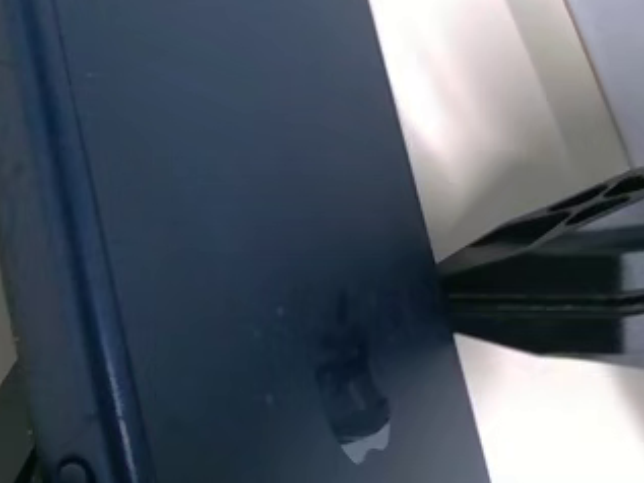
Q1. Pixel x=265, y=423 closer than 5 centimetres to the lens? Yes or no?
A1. no

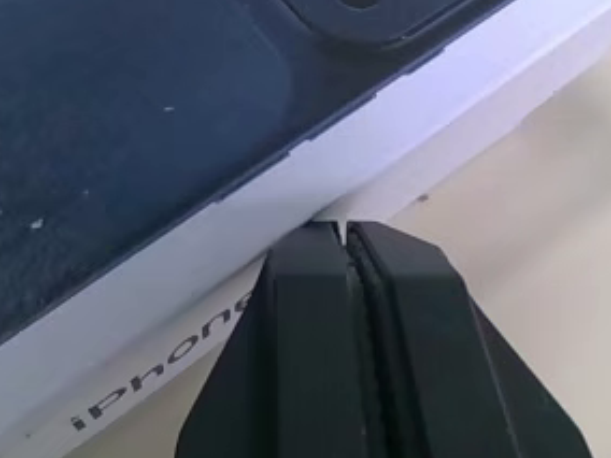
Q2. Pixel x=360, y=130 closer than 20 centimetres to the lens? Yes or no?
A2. yes

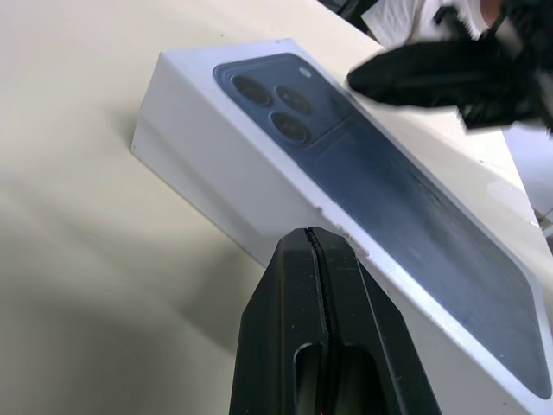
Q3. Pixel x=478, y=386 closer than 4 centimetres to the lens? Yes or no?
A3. no

